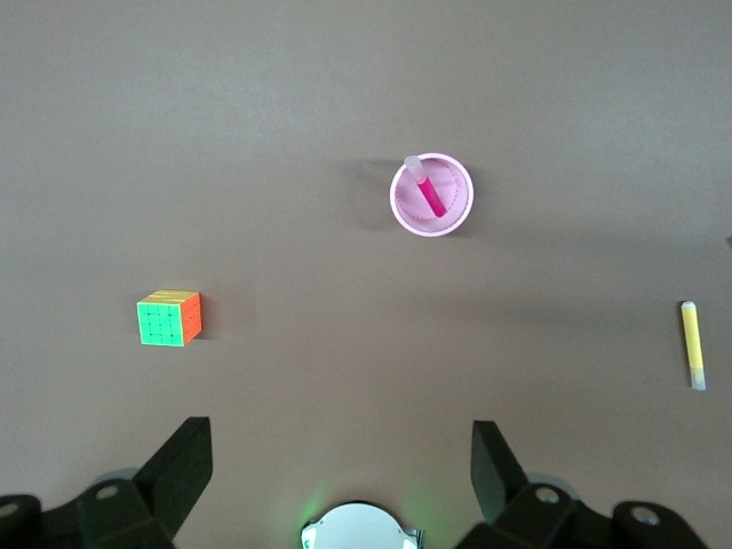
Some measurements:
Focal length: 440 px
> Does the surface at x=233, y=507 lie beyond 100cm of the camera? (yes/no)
No.
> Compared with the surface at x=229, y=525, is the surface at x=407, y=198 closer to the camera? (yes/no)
Yes.
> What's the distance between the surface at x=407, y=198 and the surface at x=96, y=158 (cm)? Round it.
42
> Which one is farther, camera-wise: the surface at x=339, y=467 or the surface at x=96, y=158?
surface at x=339, y=467
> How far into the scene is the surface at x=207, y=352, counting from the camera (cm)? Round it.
65
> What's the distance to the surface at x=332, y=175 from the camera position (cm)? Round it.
57
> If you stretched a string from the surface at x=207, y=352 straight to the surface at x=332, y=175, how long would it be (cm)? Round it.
32
